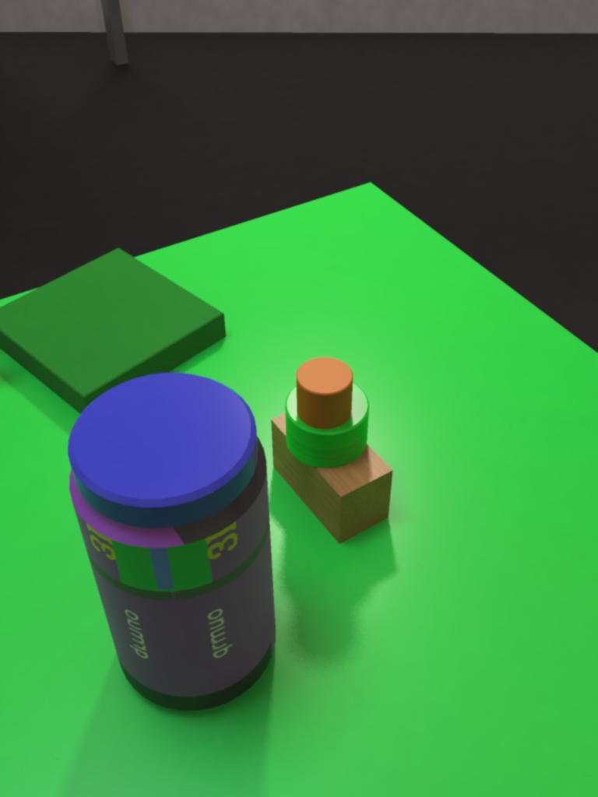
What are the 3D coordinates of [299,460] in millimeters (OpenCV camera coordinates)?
(0, 32, 441)

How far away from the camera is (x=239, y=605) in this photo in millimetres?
339

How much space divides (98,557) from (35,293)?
31.1 cm

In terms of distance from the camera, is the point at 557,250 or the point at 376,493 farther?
the point at 557,250

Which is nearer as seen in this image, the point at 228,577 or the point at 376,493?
the point at 228,577

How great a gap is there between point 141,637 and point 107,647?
0.244ft

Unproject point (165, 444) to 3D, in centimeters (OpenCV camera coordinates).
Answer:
(-4.7, 1.6, 30.6)

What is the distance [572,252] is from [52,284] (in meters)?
1.701

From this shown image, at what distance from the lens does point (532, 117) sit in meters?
2.581

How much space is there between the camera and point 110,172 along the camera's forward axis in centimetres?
236.4

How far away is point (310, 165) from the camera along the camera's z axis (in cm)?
238.1

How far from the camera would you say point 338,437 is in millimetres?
422

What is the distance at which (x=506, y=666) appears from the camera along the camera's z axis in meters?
0.398

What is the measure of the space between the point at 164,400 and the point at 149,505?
5.0cm

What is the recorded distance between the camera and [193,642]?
34.0 cm

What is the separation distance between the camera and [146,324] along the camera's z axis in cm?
55.4

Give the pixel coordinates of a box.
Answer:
(106, 328)

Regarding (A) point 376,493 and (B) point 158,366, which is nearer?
(A) point 376,493
